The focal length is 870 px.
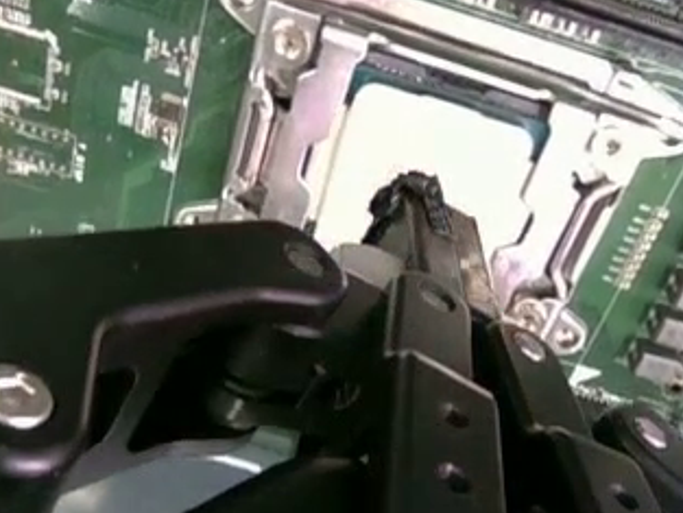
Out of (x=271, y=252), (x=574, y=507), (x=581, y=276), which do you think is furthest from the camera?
(x=581, y=276)

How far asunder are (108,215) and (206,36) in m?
0.052

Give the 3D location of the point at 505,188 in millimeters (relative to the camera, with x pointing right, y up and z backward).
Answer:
(36, 15, -189)

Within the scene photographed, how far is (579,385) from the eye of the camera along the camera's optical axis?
22.1cm

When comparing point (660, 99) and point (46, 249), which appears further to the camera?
point (660, 99)

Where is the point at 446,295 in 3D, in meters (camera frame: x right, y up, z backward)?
(0.016, -0.006, -0.131)

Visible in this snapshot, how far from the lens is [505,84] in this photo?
179 millimetres

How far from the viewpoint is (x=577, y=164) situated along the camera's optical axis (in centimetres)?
18.6

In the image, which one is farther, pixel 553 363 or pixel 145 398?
pixel 553 363

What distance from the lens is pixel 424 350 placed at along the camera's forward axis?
107 millimetres

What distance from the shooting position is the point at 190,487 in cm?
23.2

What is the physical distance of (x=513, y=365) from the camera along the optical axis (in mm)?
121

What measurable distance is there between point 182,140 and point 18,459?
13.8 cm

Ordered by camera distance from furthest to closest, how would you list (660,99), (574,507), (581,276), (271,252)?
(581,276) > (660,99) > (271,252) > (574,507)

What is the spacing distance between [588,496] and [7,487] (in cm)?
5.8

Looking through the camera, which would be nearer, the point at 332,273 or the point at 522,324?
the point at 332,273

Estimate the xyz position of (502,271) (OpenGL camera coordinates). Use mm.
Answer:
(37, -4, -199)

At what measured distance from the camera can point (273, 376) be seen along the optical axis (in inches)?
4.51

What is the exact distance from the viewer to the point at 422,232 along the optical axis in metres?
0.151

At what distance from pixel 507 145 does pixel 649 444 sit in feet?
0.270

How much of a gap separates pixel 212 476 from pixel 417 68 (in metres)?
0.125

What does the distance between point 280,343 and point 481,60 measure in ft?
0.302

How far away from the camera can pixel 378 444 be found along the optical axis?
89mm
